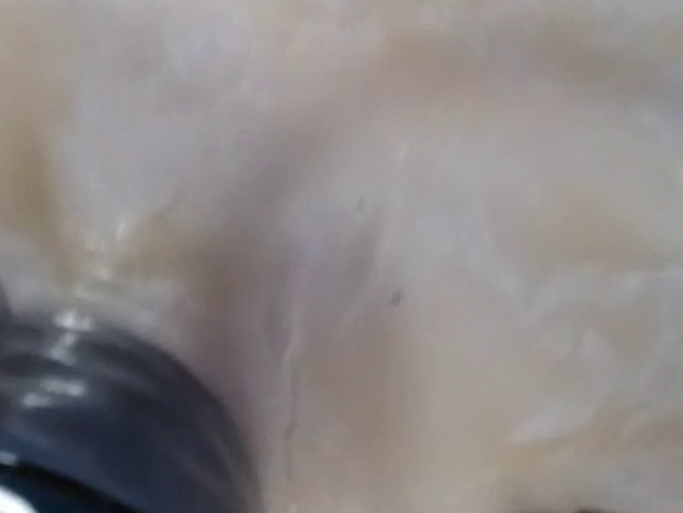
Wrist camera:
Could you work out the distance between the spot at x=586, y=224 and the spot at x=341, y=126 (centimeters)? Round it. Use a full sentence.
The distance of the spot at x=586, y=224 from the spot at x=341, y=126 is about 5 cm.
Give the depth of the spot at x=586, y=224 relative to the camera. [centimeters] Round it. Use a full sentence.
The camera is separated from the spot at x=586, y=224 by 21 cm.
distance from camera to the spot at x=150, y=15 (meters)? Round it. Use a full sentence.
Seen from the camera, the spot at x=150, y=15 lies at a depth of 0.19 m.
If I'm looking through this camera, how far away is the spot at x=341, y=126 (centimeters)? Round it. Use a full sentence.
The spot at x=341, y=126 appears at a camera distance of 20 cm.
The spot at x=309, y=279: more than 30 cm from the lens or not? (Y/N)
N
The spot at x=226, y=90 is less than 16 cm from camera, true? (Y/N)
N
